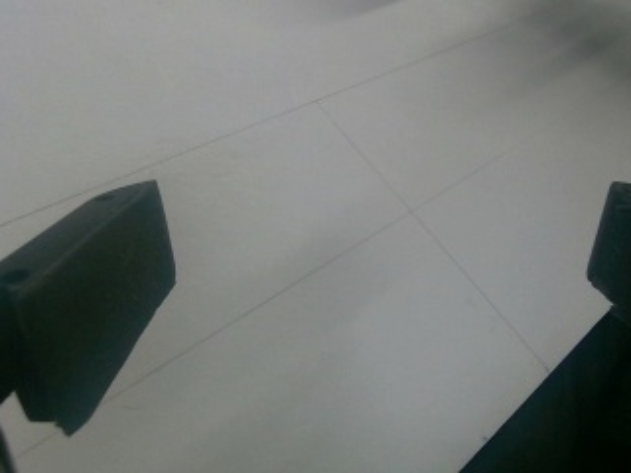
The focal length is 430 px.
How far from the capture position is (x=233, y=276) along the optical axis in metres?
0.204

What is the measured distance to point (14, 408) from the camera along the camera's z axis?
168 millimetres

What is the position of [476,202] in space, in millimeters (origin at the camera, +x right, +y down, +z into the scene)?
(95, -20, 246)

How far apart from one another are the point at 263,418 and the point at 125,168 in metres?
0.140

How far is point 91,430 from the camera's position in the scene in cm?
16.7

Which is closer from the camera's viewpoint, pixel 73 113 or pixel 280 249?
pixel 280 249

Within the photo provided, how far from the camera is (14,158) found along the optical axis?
21.8 centimetres

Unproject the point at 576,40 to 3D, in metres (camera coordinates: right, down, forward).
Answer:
(0.223, -0.168, 0.345)

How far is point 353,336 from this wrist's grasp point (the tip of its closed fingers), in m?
0.104

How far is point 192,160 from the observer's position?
0.763 feet

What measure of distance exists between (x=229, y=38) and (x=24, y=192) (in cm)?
15.2

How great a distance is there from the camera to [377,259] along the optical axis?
21.9 centimetres

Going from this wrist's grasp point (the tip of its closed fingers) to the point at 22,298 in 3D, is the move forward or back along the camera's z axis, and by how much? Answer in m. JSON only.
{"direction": "back", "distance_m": 0.051}

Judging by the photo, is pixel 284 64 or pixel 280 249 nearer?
pixel 280 249

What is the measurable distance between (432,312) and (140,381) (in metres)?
0.133

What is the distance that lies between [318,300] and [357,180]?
7.6cm

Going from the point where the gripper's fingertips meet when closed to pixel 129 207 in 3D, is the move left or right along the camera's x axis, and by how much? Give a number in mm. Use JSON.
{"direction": "left", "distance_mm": 46}

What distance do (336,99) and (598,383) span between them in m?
0.216

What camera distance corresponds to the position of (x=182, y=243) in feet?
0.684

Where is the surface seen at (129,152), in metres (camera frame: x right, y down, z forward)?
(-0.095, -0.043, 0.229)

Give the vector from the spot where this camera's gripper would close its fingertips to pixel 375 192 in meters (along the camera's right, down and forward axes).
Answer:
(0.020, -0.020, 0.132)

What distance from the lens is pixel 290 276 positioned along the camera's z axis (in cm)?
20.8

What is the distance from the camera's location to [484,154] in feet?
0.869

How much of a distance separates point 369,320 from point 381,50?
0.648 ft

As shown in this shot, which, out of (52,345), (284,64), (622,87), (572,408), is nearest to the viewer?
(52,345)

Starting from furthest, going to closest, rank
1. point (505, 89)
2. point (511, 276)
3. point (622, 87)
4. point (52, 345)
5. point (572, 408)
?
point (622, 87) → point (505, 89) → point (511, 276) → point (572, 408) → point (52, 345)

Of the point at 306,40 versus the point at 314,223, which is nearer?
the point at 314,223
